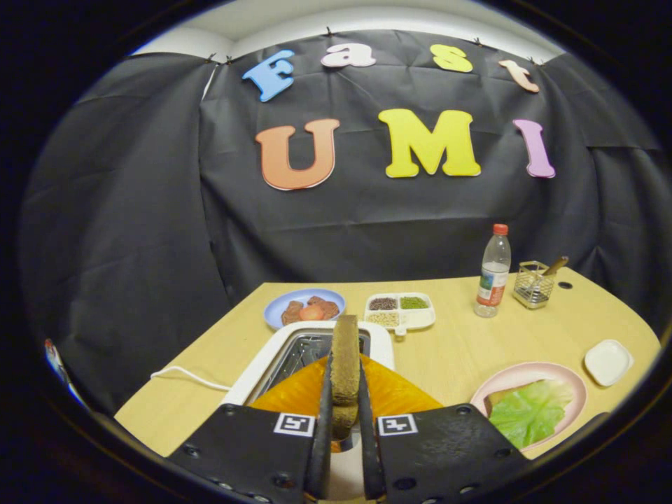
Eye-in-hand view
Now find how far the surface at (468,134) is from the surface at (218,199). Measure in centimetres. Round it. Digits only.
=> 98
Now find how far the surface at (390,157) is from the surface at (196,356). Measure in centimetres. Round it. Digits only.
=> 87
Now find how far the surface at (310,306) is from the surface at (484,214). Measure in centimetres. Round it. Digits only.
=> 70
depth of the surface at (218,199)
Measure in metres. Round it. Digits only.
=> 0.75
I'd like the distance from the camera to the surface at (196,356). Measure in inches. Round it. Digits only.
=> 14
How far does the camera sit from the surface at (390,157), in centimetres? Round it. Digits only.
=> 71
